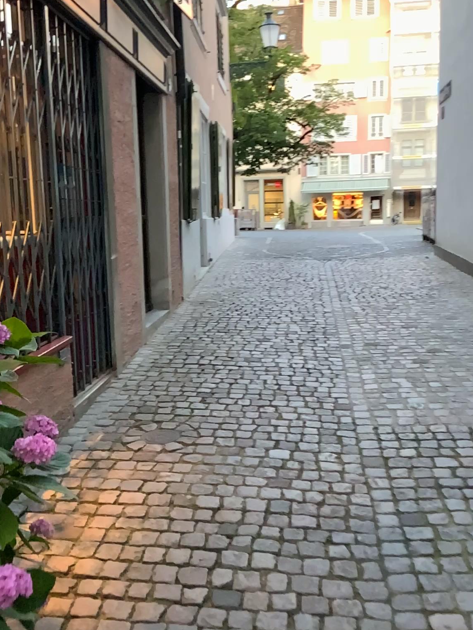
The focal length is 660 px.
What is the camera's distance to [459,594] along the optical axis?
6.89 feet

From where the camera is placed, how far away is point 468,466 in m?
2.92

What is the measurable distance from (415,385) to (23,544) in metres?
2.94

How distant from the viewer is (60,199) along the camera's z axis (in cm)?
350

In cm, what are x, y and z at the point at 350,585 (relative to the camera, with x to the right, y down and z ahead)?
(37, 87, 217)

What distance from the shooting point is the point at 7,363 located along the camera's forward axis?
4.97 ft

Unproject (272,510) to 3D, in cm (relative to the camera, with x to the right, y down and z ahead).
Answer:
(14, 76, 263)

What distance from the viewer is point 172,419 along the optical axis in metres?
3.58

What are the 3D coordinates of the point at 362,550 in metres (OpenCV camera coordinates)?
(0.44, 0.82, 2.35)

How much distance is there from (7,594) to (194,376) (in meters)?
3.20

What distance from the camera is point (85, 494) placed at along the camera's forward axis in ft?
8.92

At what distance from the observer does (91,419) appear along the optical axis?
11.6ft

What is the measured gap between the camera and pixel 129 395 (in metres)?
3.98

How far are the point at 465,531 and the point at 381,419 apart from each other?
3.70 feet

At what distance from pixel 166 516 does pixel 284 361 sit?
2278mm

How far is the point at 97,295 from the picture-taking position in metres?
4.13

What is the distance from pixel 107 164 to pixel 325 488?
2469 millimetres
